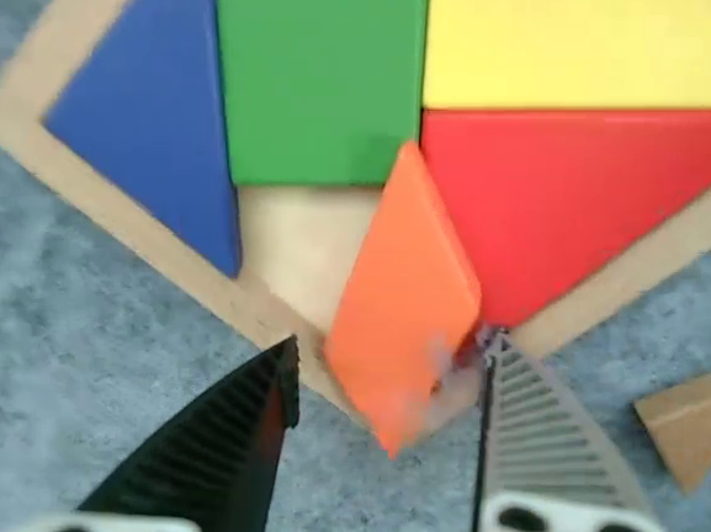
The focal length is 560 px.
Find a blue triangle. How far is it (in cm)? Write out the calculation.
Location: (150, 113)
Edge pixels: (60, 139), (224, 124)
Apparent span = sqrt((224 - 60)^2 + (139 - 124)^2) = 165 px
Actual span ≈ 3.2 cm
Depth = focal length * actual span / apparent span = 560 * 3.2 / 165 = 10.9 cm
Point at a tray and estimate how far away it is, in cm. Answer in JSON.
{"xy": [21, 101], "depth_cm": 10.3}
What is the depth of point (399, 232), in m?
0.105
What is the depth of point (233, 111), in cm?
10.2
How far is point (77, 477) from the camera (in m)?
0.163
